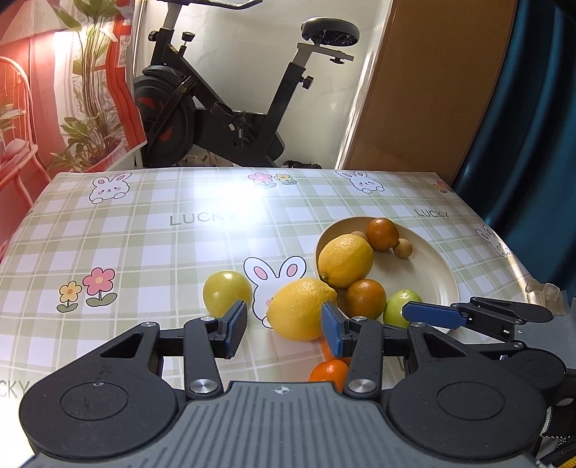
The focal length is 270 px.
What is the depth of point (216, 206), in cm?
36.9
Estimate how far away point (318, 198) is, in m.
0.42
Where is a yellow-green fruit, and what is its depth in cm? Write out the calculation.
Position in the image: (226, 286)
Edge pixels: (203, 299), (250, 284)
Apparent size = √((250 − 203)² + (299 − 284)²) = 49 px
Real size ≈ 4.4 cm
Depth = focal length × real size ÷ apparent size = 270 × 4.4 ÷ 49 = 24.2 cm
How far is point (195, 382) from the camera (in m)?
0.06
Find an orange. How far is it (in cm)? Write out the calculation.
Position in the image: (382, 234)
Edge pixels: (376, 218), (388, 249)
Apparent size = √((388 − 376)² + (249 − 218)²) = 33 px
Real size ≈ 4.3 cm
Depth = focal length × real size ÷ apparent size = 270 × 4.3 ÷ 33 = 35.2 cm
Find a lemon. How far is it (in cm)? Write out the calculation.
Position in the image: (295, 307)
Edge pixels: (287, 338), (312, 278)
Apparent size = √((312 − 287)² + (338 − 278)²) = 65 px
Real size ≈ 5.6 cm
Depth = focal length × real size ÷ apparent size = 270 × 5.6 ÷ 65 = 23.3 cm
